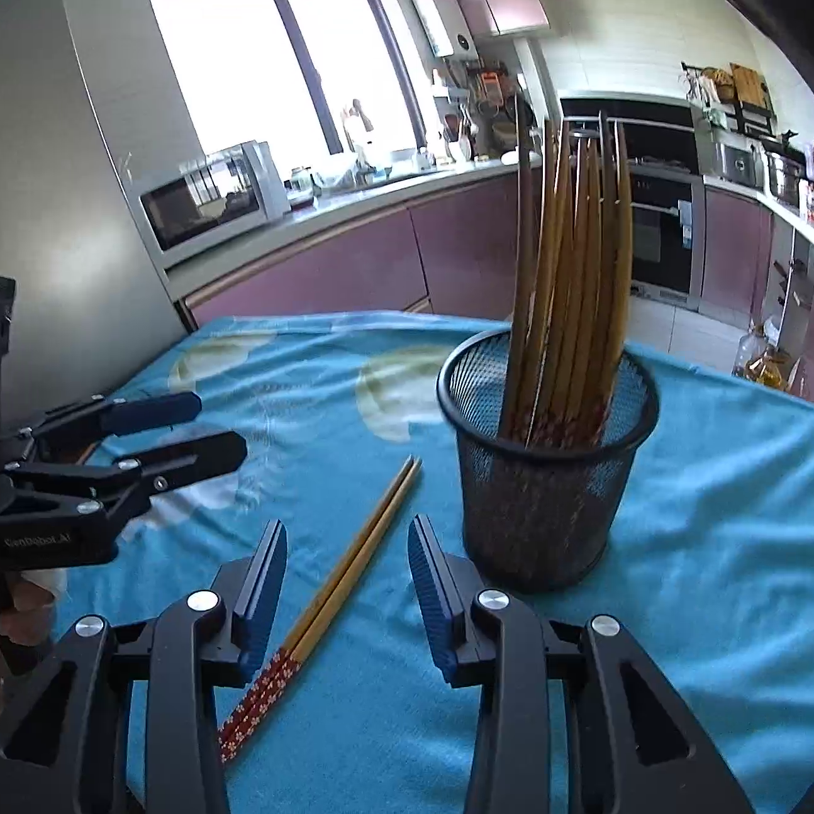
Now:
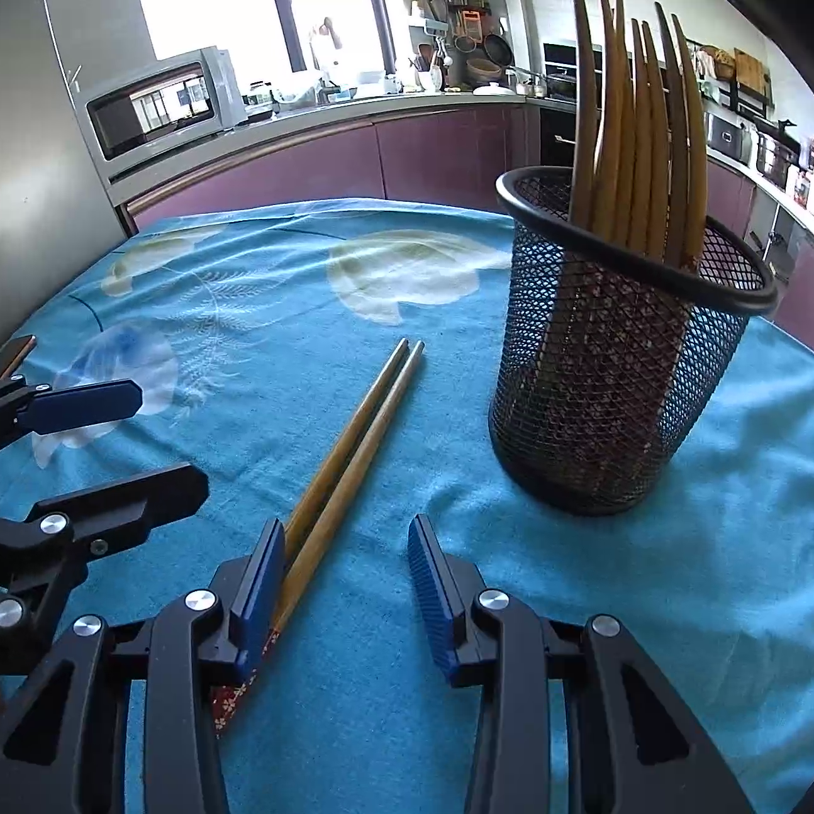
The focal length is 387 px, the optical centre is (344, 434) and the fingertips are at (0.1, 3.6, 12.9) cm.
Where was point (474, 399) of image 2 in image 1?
[454, 505]
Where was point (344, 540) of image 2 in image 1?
[352, 607]
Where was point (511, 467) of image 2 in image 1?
[473, 558]
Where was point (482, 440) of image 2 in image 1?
[456, 538]
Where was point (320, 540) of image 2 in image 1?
[333, 605]
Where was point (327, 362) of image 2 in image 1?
[350, 474]
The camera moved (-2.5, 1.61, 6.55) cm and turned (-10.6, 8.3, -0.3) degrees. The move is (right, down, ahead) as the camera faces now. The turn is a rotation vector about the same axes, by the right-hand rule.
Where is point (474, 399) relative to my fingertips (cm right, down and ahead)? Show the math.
Match in image 1: (454, 505)
Lens distortion: small
Corrected for the turn = (454, 505) rotated by (10.6, -8.3, 0.3) degrees = (394, 432)
Parallax in x = 394 - 474 = -80 px
Pixels from centre = 394 - 344 = 50 px
Depth = (focal length * move right - pixels from centre * move ahead) / parallax = (387 * (-2.5) - 50 * 6.55) / (-80) = (-967.5 - 327.5) / (-80) = -1295 / (-80) = 16.2 cm
Right of the camera: about 5.7 cm
Down from the camera: about -1.5 cm
Offset = (right, down, depth) - fingertips = (5.7, -1.5, 16.2) - (0.1, 3.6, 12.9) = (5.6, -5.1, 3.3) cm
Would the fingertips close on that exact spot? no
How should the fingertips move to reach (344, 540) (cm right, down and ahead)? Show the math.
Match in image 1: (352, 607)
Lens distortion: small
Corrected for the turn = (352, 607) rotated by (10.6, -8.3, 0.3) degrees = (296, 528)
Parallax in x = 296 - 344 = -48 px
Pixels from centre = 296 - 344 = -48 px
Depth = (focal length * move right - pixels from centre * move ahead) / parallax = (387 * (-2.5) - (-48) * 6.55) / (-48) = (-967.5 - (-314.4)) / (-48) = -653.1 / (-48) = 13.6 cm
Right of the camera = (x - centre x) * depth / focal length = (344 - 344) * 13.6 / 387 = 0.0 cm
Down from the camera = (y - centre y) * depth / focal length = (540 - 434) * 13.6 / 387 = 3.7 cm
Offset = (right, down, depth) - fingertips = (0.0, 3.7, 13.6) - (0.1, 3.6, 12.9) = (-0.1, 0.1, 0.7) cm
Would the fingertips close on that exact spot? maybe
